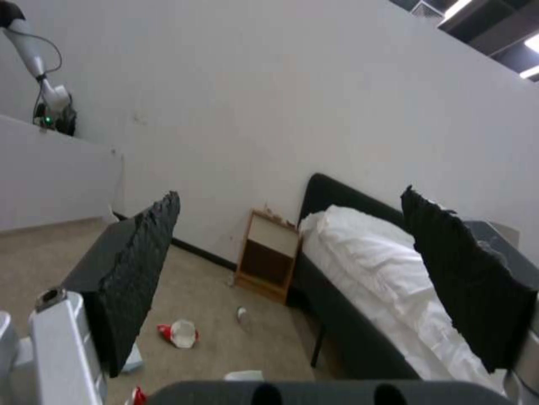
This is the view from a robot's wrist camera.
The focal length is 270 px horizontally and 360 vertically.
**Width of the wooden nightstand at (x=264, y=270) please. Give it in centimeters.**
I'd say 39.3 cm.

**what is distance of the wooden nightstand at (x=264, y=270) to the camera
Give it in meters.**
Around 2.083 m.

